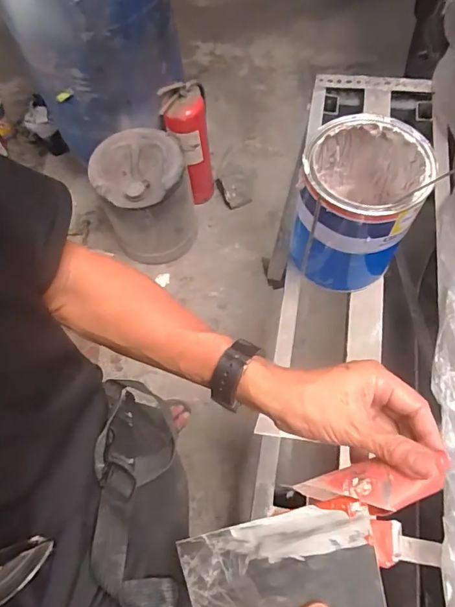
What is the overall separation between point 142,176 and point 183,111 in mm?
247

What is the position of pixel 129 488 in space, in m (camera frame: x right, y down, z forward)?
(-0.077, 0.146, 0.351)

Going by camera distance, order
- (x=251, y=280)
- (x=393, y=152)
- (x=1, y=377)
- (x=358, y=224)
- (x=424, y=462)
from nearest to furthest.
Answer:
(x=1, y=377), (x=424, y=462), (x=358, y=224), (x=393, y=152), (x=251, y=280)

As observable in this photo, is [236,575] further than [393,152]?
No

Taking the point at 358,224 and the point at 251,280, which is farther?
the point at 251,280

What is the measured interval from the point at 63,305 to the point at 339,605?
312 millimetres

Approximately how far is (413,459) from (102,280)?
0.926 ft

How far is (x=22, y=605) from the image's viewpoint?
24.3 centimetres

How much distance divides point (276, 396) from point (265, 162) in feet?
5.79

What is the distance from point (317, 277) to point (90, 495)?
49.1 centimetres

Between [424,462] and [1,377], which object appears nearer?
[1,377]

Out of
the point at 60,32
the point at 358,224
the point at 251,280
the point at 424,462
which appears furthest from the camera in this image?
the point at 251,280

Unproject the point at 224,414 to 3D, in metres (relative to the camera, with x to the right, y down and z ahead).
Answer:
(-0.009, 0.357, 1.430)

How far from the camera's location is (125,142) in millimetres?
1502

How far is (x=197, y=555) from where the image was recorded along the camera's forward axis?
33.5cm

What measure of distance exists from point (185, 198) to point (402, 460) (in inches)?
51.31

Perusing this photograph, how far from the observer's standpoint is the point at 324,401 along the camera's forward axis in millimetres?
335

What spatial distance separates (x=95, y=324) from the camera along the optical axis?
39.3 centimetres

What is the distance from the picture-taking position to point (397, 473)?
316mm

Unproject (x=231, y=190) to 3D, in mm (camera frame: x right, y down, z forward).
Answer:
(15, -464, 1827)

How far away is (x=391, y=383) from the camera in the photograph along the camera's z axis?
0.35 meters

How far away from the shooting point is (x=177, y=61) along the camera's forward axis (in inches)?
54.63

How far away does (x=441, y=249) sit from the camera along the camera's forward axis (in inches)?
26.91
